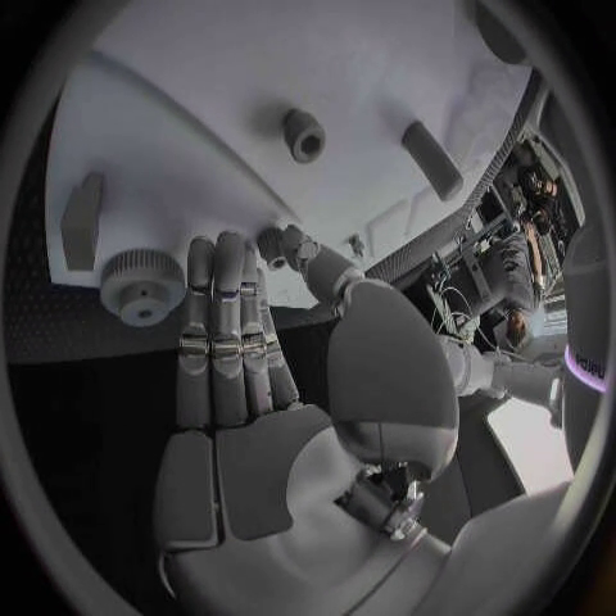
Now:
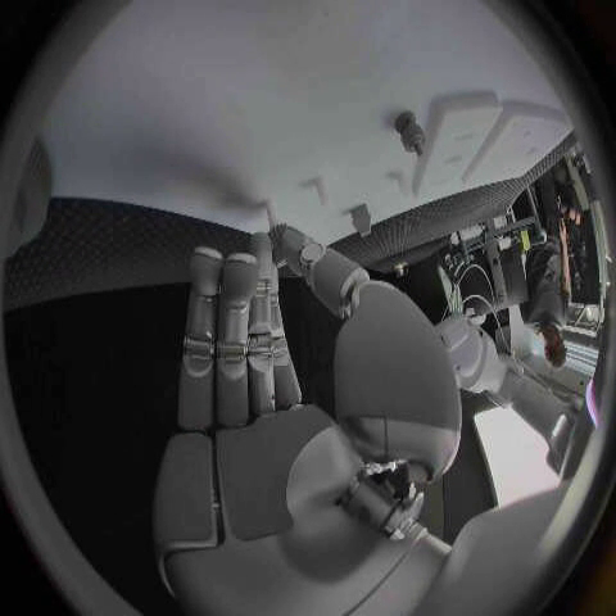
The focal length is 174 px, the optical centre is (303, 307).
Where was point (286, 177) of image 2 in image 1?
[294, 277]
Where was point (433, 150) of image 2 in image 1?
[374, 241]
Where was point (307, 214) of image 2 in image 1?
[305, 289]
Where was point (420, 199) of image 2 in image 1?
[381, 256]
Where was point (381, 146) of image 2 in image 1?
[343, 250]
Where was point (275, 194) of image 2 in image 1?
[288, 285]
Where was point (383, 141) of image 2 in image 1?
[343, 248]
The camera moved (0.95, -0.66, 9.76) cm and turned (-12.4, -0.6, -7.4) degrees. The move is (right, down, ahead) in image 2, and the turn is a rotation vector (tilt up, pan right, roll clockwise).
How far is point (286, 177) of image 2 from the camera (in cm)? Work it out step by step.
Match in image 1: (294, 277)
Lens distortion: too large to triangulate
Estimated depth: about 10.0 cm
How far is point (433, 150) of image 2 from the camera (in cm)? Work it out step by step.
Match in image 1: (374, 241)
Lens distortion: too large to triangulate
Estimated depth: about 8.2 cm
